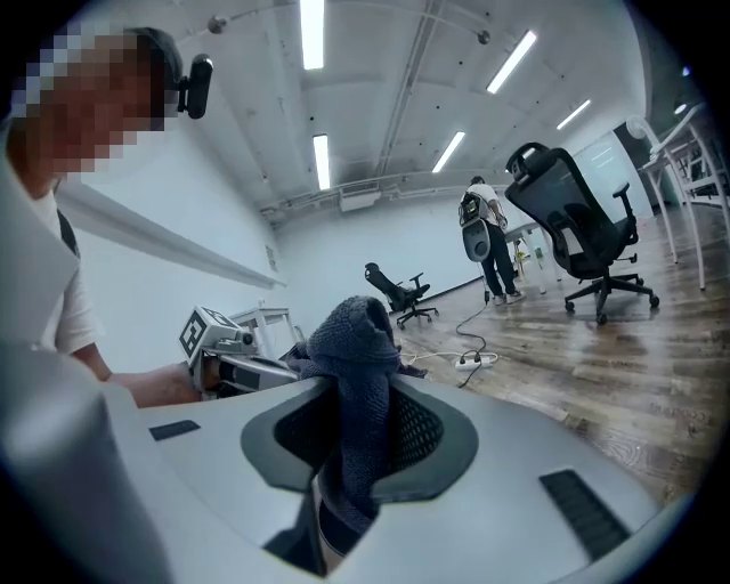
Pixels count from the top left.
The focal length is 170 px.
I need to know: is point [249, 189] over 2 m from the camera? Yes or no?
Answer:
Yes.
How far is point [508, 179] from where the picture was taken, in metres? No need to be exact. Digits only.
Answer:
4.1
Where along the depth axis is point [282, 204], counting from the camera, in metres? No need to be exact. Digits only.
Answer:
3.3
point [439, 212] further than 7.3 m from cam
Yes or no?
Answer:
No.
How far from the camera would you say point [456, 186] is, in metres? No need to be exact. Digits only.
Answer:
4.2
